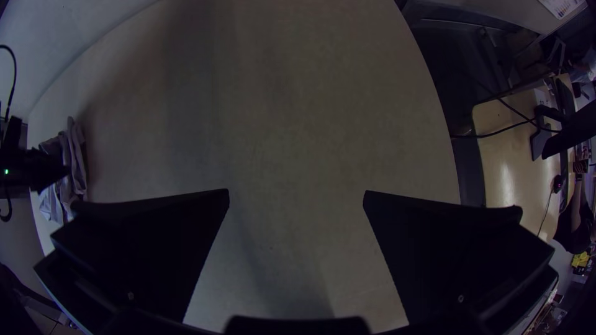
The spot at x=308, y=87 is 0.0 cm above the table.
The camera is 26.1 cm above the table.
